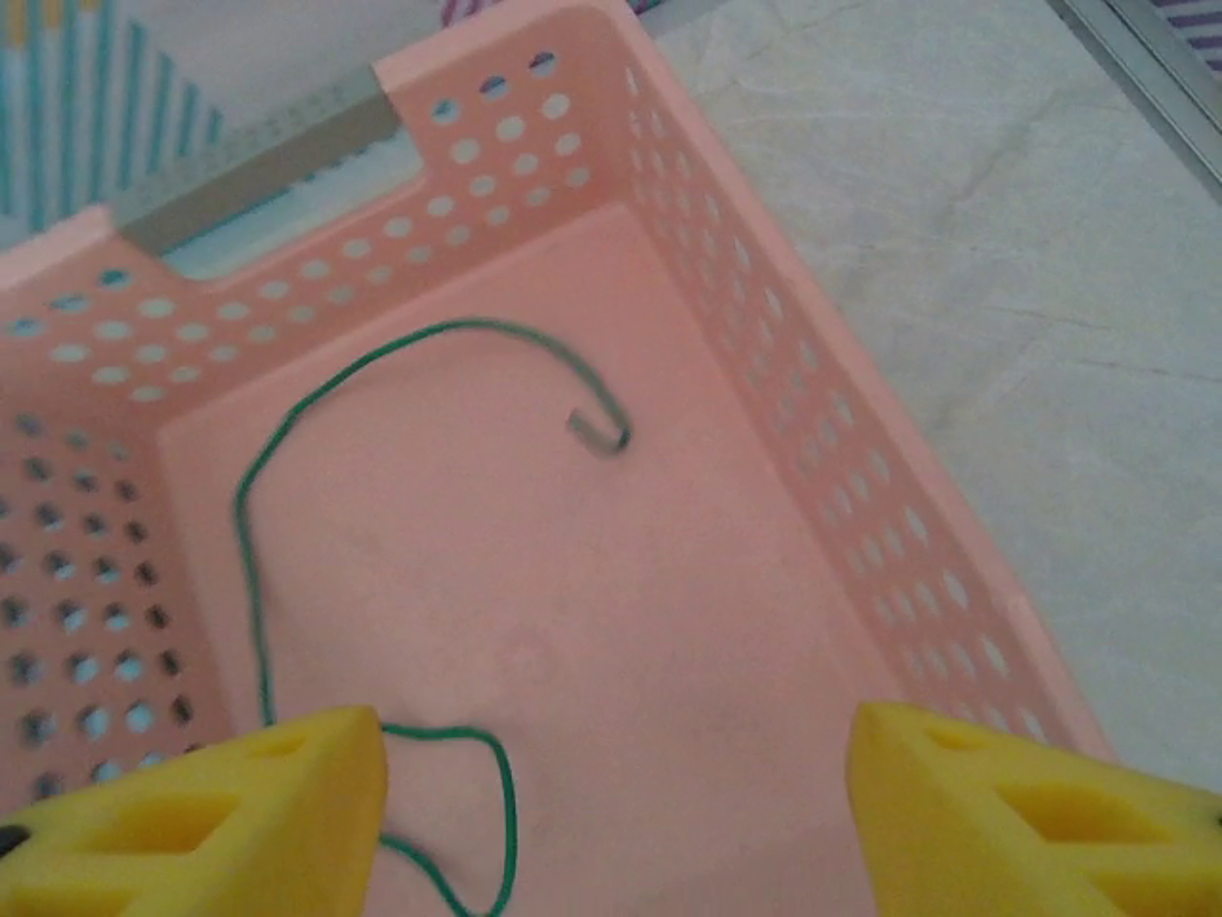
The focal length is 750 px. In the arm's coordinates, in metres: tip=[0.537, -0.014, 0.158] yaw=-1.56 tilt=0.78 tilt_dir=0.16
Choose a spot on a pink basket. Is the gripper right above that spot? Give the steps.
Pink basket: pixel (673, 616)
Spot straight below the gripper: (678, 717)
Error right in the image ≈ -0.001 m
Error up in the image ≈ 0.029 m
Image right, in the arm's axes = (cos(yaw), sin(yaw)) = (cos(-1.56), sin(-1.56)) = (0.011, -1.000)
Image up, in the arm's axes = (-sin(yaw), cos(yaw)) = (1.000, 0.011)
Move = error right × image right + error up × image up = -0.001 × (0.011, -1.000) + 0.029 × (1.000, 0.011) = (0.029, 0.001) m
New position = tip + move = (0.537, -0.014) + (0.029, 0.001) = (0.566, -0.013) m
Distance to move = √(0.029² + 0.001²) = 0.029 m
Lined up (within 0.02 m)? 0.029 ≥ 0.02, so no
